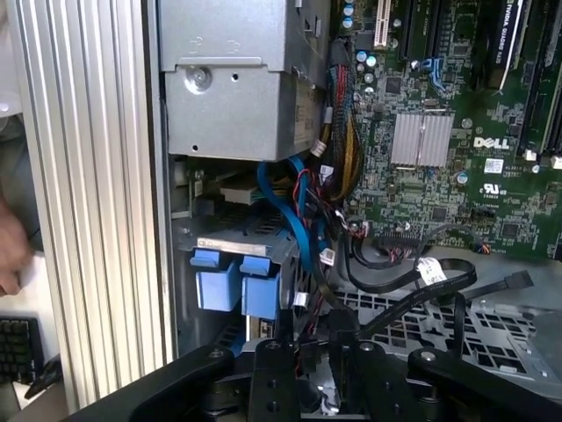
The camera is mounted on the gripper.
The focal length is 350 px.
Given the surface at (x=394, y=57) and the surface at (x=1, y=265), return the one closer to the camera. the surface at (x=394, y=57)
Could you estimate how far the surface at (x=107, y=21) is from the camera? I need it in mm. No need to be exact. approx. 355 millimetres
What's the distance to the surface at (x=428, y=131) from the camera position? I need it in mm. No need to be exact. approx. 279 millimetres
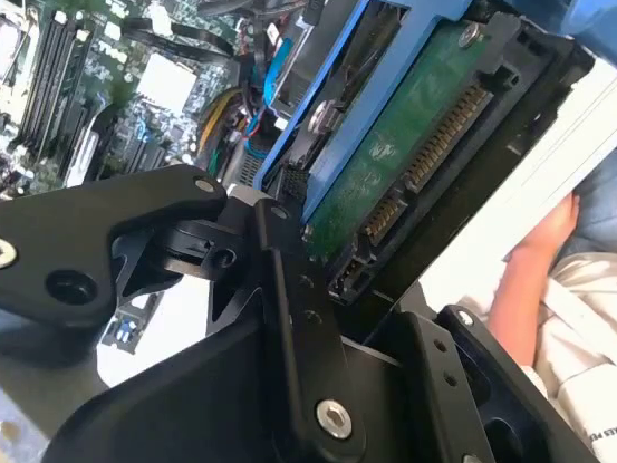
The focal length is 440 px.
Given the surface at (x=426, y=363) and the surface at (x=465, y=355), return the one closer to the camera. the surface at (x=426, y=363)
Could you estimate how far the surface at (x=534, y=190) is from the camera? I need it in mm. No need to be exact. approx. 514 millimetres
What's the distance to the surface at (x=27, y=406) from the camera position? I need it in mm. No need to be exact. approx. 59 millimetres
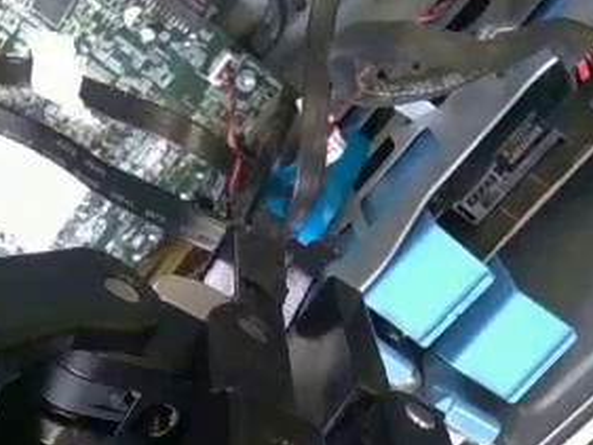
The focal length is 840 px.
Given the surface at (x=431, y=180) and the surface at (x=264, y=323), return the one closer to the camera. the surface at (x=264, y=323)
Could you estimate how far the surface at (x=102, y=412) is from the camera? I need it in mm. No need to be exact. approx. 102 millimetres
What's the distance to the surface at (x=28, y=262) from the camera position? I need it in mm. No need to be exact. approx. 102 millimetres
